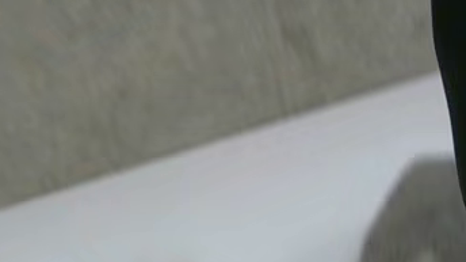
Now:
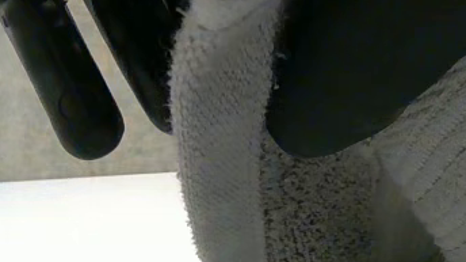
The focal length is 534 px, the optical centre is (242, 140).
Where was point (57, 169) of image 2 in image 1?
[9, 195]
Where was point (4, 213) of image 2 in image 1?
out of view
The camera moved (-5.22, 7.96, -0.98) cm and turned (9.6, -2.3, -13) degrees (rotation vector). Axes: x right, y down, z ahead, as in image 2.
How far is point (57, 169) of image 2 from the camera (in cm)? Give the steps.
Same point in image 1: (9, 195)
Lens distortion: small
With the camera's turn undone = (9, 195) rotated by (-9.6, 2.3, 13) degrees = (12, 233)
Parallax in y = 233 − 169 = 64 px
Pixels from centre = 233 − 140 = 93 px
Depth = (focal length × move down − pixels from centre × move ahead) ÷ parallax = (534 × 7.96 − 93 × (-0.98)) ÷ 64 = (4250.64 − (-91.14)) ÷ 64 = 4341.78 ÷ 64 = 67.8 cm
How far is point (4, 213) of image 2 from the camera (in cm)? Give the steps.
Same point in image 1: out of view, so can't triangulate
Depth ≈ 53.8 cm
